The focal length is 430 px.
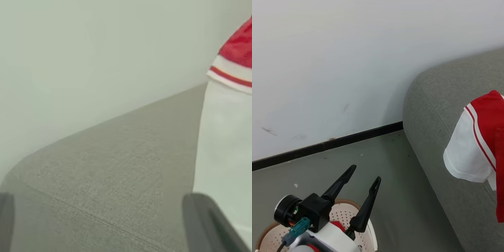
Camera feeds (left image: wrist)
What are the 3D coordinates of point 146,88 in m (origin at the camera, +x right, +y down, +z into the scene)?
(0.042, -0.075, 0.900)

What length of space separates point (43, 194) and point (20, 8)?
0.270m

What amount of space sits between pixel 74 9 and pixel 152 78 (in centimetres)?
26.8

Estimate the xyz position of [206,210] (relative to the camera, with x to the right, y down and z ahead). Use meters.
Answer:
(0.018, 0.020, 0.099)

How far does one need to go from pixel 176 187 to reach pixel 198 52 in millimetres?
579

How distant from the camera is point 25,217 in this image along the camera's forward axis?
0.550 meters

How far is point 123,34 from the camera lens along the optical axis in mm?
795

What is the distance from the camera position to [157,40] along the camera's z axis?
879 millimetres

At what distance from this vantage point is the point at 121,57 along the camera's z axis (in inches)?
31.85

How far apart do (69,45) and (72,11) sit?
54 mm

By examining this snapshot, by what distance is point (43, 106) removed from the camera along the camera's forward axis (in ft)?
2.300

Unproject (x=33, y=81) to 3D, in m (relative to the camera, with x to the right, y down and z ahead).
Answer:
(-0.144, -0.068, 0.671)

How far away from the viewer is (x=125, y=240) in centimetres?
46.1

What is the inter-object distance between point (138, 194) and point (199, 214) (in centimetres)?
40.5

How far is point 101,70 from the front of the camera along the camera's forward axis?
0.782 meters

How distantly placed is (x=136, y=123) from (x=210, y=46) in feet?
1.406

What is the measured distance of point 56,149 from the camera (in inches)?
24.82

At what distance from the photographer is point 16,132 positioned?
2.206ft
